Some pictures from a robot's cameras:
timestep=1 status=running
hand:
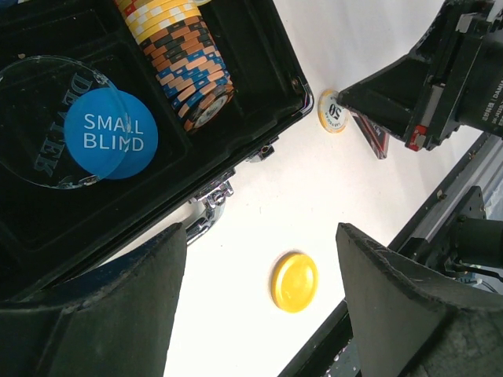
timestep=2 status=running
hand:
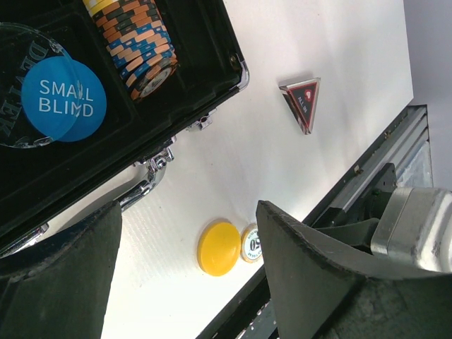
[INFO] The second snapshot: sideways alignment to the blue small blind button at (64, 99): 0.072 m left
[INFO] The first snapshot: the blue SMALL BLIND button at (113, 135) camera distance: 0.181 m
